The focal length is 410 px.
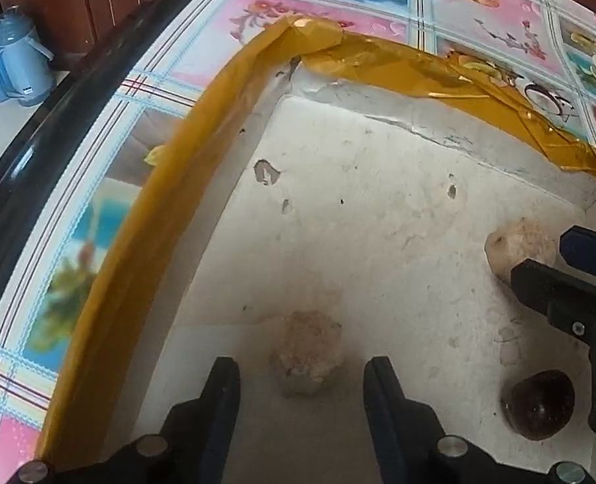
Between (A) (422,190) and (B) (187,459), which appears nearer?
(B) (187,459)

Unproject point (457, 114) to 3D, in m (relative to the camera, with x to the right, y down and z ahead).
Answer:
(0.073, -0.060, 0.171)

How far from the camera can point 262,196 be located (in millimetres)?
158

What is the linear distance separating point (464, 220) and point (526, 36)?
0.842 feet

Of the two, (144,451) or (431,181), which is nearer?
(144,451)

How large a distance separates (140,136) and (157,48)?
65mm

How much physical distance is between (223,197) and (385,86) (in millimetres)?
86

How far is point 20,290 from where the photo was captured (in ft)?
0.423

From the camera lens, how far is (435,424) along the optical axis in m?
0.083

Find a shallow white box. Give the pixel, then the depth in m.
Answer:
(373,178), 0.171 m

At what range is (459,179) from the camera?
17.9 centimetres

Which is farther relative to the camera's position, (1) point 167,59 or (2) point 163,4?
(2) point 163,4

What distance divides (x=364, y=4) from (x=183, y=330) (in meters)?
0.261

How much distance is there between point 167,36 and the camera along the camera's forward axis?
0.663ft

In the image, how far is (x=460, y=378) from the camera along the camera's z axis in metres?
0.135

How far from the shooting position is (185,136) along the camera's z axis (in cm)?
11.3

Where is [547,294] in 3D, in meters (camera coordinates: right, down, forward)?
(0.088, 0.018, 0.123)

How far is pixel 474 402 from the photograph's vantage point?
0.131 metres
